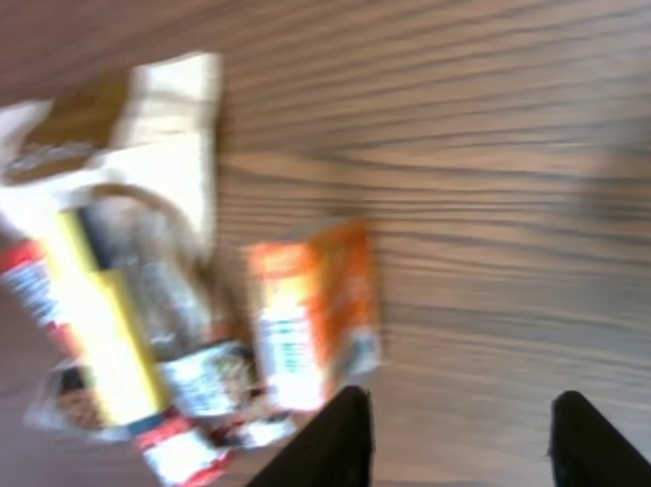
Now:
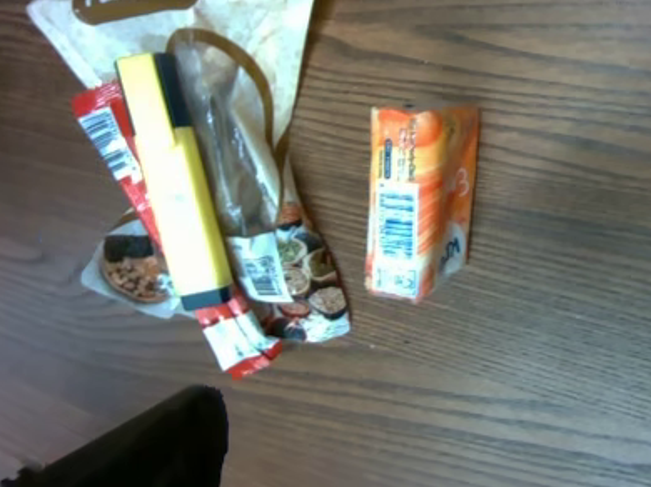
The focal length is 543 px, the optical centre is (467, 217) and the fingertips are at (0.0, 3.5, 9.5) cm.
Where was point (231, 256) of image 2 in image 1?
[164, 380]
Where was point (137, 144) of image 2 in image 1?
[63, 291]
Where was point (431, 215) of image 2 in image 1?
[323, 332]
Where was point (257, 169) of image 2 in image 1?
[183, 296]
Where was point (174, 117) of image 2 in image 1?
[98, 263]
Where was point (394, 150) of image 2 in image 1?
[276, 282]
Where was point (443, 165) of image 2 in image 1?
[328, 285]
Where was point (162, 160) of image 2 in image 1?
[88, 304]
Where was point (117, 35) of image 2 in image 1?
[43, 193]
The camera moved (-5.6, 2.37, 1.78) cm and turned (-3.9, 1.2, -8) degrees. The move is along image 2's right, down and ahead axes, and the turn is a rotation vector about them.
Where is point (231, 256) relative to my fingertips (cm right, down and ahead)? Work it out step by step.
Same point in image 1: (164, 380)
Lens distortion: small
Corrected for the turn = (164, 380) rotated by (3.9, -1.2, 8) degrees = (137, 298)
Parallax in x = 137 - 231 = -94 px
Pixels from centre = 137 - 467 = -330 px
Depth = (focal length · move right - pixels from centre · move ahead) / parallax = (543 · (-5.6) - (-330) · 1.78) / (-94) = (-3040.8 - (-587.4)) / (-94) = -2453.4 / (-94) = 26.1 cm
Right of the camera = (x - centre x) · depth / focal length = (231 - 467) · 26.1 / 543 = -11.3 cm
Down from the camera = (y - centre y) · depth / focal length = (256 - 217) · 26.1 / 543 = 1.9 cm
Offset = (right, down, depth) - fingertips = (-11.3, 1.9, 26.1) - (0.0, 3.5, 9.5) = (-11.3, -1.6, 16.6) cm
Between the fingers? no
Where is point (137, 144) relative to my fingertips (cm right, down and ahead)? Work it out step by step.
Same point in image 1: (63, 291)
Lens distortion: small
Corrected for the turn = (63, 291) rotated by (3.9, -1.2, 8) degrees = (43, 196)
Parallax in x = 43 - 137 = -94 px
Pixels from centre = 43 - 467 = -424 px
Depth = (focal length · move right - pixels from centre · move ahead) / parallax = (543 · (-5.6) - (-424) · 1.78) / (-94) = (-3040.8 - (-754.72)) / (-94) = -2286.08 / (-94) = 24.3 cm
Right of the camera = (x - centre x) · depth / focal length = (137 - 467) · 24.3 / 543 = -14.8 cm
Down from the camera = (y - centre y) · depth / focal length = (144 - 217) · 24.3 / 543 = -3.3 cm
Offset = (right, down, depth) - fingertips = (-14.8, -3.3, 24.3) - (0.0, 3.5, 9.5) = (-14.8, -6.8, 14.8) cm
Between the fingers? no
